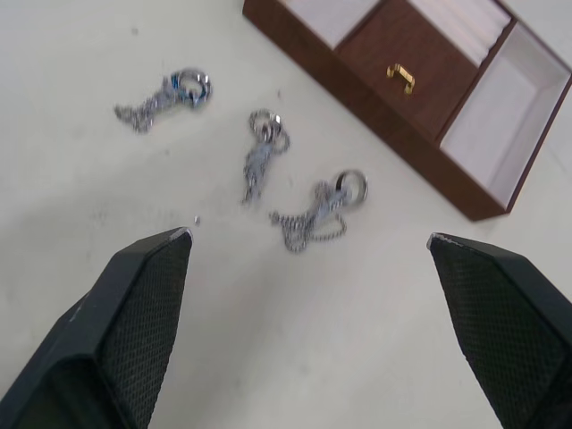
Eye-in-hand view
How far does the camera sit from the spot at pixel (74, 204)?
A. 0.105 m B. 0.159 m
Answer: B. 0.159 m
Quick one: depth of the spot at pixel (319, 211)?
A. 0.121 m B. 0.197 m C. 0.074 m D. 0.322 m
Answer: B. 0.197 m
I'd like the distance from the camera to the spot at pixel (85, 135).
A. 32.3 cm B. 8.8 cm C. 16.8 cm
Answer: C. 16.8 cm
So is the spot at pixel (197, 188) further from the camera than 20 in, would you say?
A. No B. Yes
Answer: A. No
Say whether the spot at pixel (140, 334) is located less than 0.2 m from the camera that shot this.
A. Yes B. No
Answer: A. Yes
